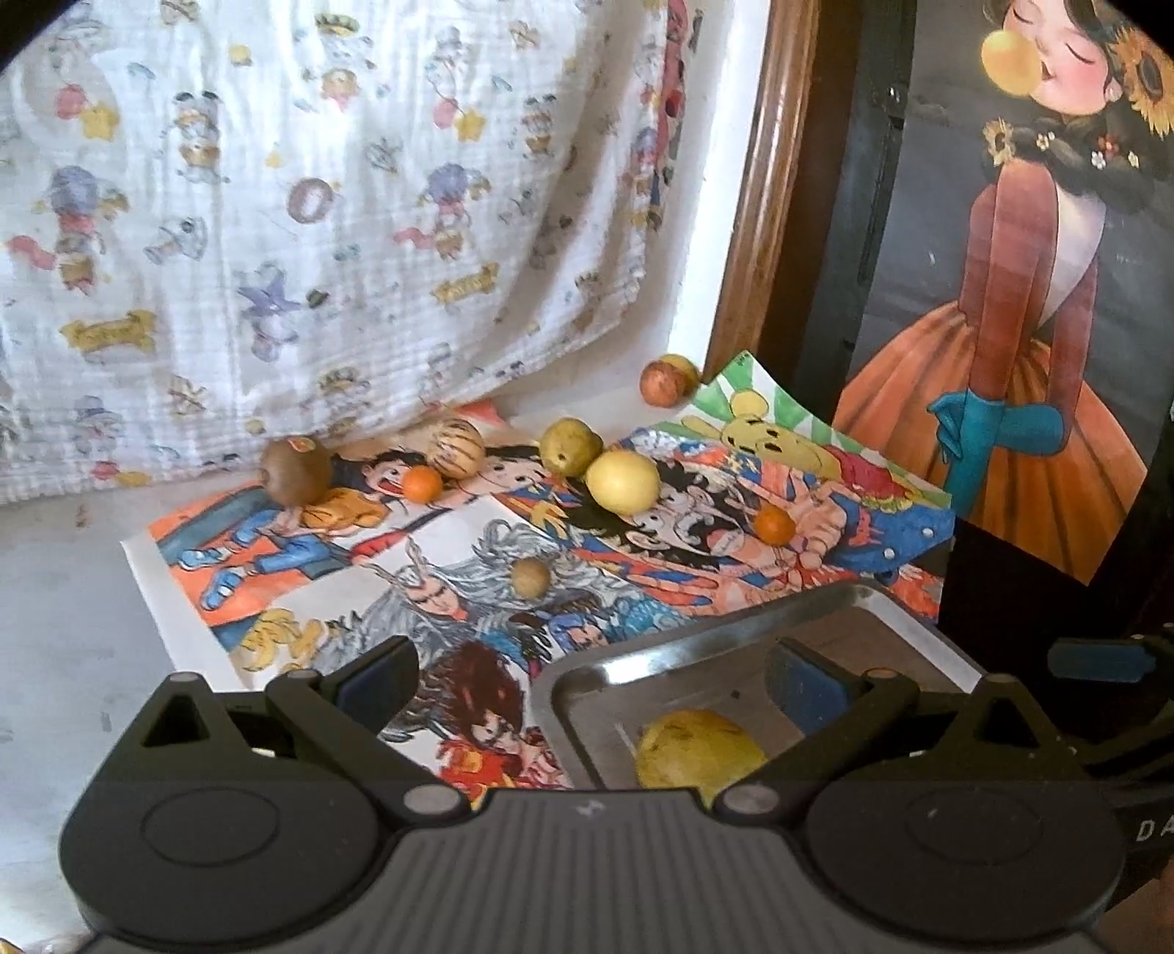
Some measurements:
the striped round fruit near <458, 445> aperture needed: 1.9 in.
required jaw opening for the pale yellow fruit near <621, 478>: 2.5 in.
nearest to cam (the striped round fruit near <458, 445>|the patterned white cloth): The patterned white cloth.
